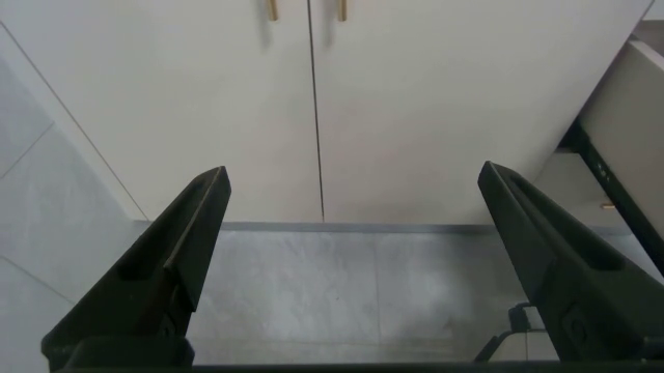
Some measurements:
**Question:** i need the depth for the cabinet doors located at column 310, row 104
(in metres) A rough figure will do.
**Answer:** 0.50m, roughly.

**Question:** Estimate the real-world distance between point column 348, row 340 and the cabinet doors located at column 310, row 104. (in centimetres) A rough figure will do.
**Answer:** About 46cm, straight-line.

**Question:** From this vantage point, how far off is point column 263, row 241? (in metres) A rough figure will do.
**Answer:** Around 0.80m.

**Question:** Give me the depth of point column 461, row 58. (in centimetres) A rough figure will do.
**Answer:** Depth: 45cm.

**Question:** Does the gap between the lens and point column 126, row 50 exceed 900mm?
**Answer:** No

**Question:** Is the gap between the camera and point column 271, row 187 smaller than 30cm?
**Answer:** No

